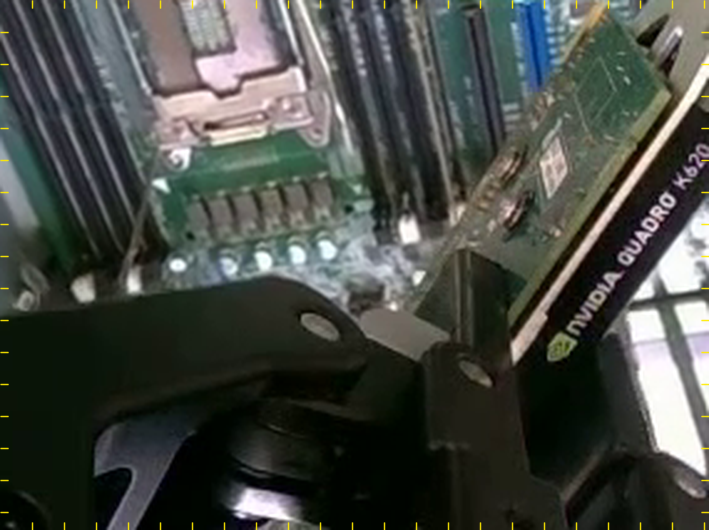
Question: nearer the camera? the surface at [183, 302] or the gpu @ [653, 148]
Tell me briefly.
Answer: It's the surface at [183, 302].

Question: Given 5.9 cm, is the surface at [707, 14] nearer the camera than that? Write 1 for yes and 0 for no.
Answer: 0

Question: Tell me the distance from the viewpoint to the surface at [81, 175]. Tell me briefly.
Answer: 40.6 cm, roughly.

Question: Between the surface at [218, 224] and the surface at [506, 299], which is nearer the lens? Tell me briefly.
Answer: The surface at [506, 299] is the nearer one.

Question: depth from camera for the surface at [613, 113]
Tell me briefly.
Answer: 13.7 cm or so.

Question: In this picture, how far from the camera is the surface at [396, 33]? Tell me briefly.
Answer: Approximately 36.6 cm.

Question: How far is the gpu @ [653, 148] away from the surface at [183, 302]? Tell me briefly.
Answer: Just about 6.4 cm.

